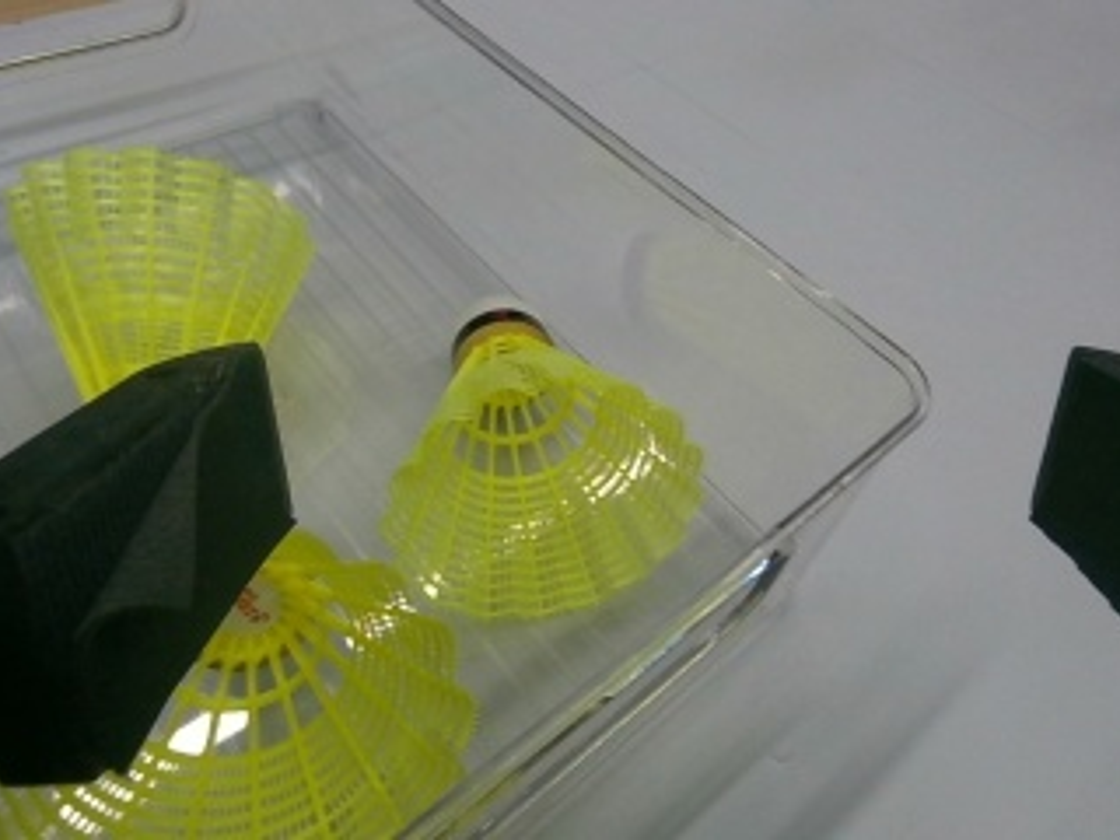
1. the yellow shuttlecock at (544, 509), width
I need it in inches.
3 in
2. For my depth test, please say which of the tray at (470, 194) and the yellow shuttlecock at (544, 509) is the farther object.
the tray
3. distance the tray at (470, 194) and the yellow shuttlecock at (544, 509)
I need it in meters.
0.13 m
